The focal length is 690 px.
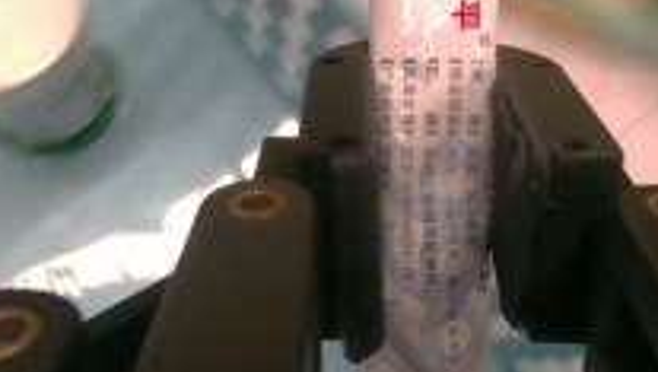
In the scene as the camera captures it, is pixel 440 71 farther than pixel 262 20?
No

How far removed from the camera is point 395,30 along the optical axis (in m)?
0.088

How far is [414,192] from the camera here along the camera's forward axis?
0.288 feet

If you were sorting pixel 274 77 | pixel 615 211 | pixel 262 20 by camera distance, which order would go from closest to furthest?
1. pixel 615 211
2. pixel 262 20
3. pixel 274 77

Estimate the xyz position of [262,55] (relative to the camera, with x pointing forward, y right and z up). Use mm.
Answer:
(202, -19, 38)

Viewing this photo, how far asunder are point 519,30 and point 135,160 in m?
0.132

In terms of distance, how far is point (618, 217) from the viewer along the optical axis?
75mm

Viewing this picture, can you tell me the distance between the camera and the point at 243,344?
6.0 centimetres

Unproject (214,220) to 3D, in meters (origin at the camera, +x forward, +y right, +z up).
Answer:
(0.077, -0.012, -0.004)

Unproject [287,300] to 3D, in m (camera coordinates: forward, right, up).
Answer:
(0.065, -0.004, -0.011)

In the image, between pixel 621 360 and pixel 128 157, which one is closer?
pixel 621 360

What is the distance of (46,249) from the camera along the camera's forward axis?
20.2 centimetres

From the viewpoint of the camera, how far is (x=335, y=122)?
0.285 feet

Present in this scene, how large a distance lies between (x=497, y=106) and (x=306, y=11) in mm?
77

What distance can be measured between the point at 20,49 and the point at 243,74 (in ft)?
0.239

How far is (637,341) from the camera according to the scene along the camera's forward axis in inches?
2.90

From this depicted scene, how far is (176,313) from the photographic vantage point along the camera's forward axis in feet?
0.208

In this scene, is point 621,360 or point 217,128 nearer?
point 621,360

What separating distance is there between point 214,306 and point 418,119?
0.038m

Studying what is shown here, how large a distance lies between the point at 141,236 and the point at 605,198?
15.4 cm

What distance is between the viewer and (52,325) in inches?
2.57

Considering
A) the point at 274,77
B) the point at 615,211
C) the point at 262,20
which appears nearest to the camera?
the point at 615,211

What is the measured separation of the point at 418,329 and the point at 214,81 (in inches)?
5.74
